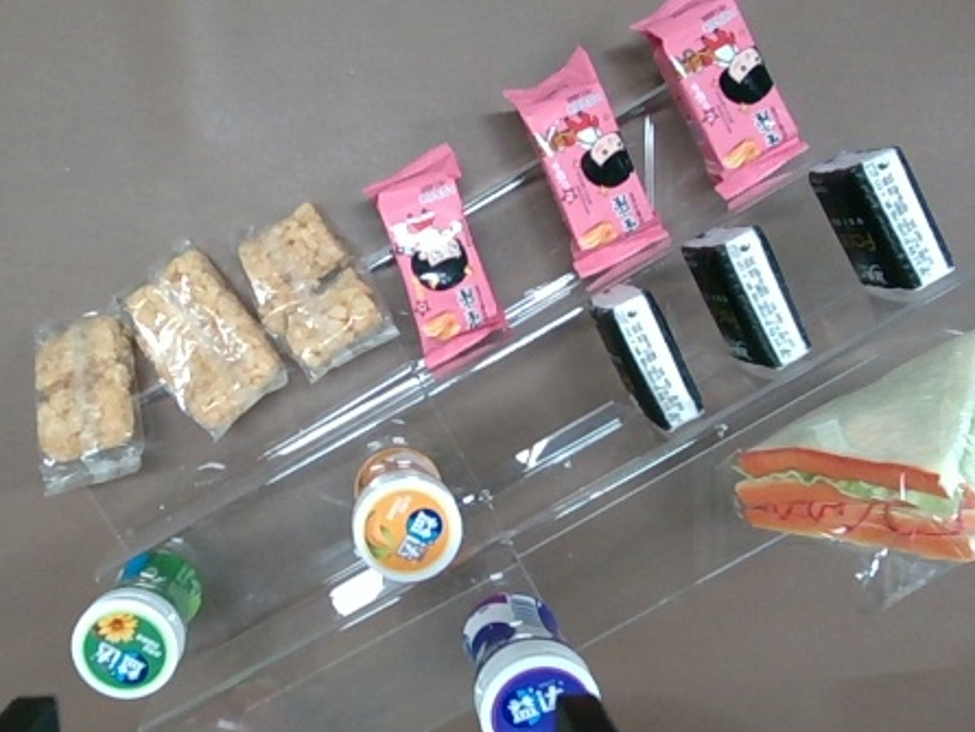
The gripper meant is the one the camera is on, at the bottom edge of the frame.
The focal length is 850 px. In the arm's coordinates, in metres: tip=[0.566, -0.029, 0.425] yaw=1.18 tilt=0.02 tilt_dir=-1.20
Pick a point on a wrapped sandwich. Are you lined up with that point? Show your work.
Wrapped sandwich: pixel (886, 468)
Going straight down, the gripper lands at: (365, 403)
Offset right in the image ≈ 0.229 m
Offset up in the image ≈ -0.002 m
Image right, in the arm's axes = (cos(yaw), sin(yaw)) = (cos(1.18), sin(1.18)) = (0.381, 0.925)
Image up, in the arm's axes = (-sin(yaw), cos(yaw)) = (-0.925, 0.381)
Move = offset right × image right + offset up × image up = 0.229 × (0.381, 0.925) + (-0.002) × (-0.925, 0.381) = (0.089, 0.211) m
Goal = tip + move = (0.566, -0.029) + (0.089, 0.211) = (0.655, 0.182) m
Distance to move = √(0.089² + 0.211²) = 0.229 m
Lined up (within 0.02 m)? 0.229 ≥ 0.02, so no
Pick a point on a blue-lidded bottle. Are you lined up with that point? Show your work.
Blue-lidded bottle: pixel (527, 695)
Going straight down, the gripper lands at: (365, 403)
Offset right in the image ≈ 0.075 m
Offset up in the image ≈ -0.101 m
Image right, in the arm's axes = (cos(yaw), sin(yaw)) = (cos(1.18), sin(1.18)) = (0.381, 0.925)
Image up, in the arm's axes = (-sin(yaw), cos(yaw)) = (-0.925, 0.381)
Move = offset right × image right + offset up × image up = 0.075 × (0.381, 0.925) + (-0.101) × (-0.925, 0.381) = (0.122, 0.031) m
Goal = tip + move = (0.566, -0.029) + (0.122, 0.031) = (0.688, 0.002) m
Distance to move = √(0.122² + 0.031²) = 0.126 m
Lined up (within 0.02 m)? 0.126 ≥ 0.02, so no
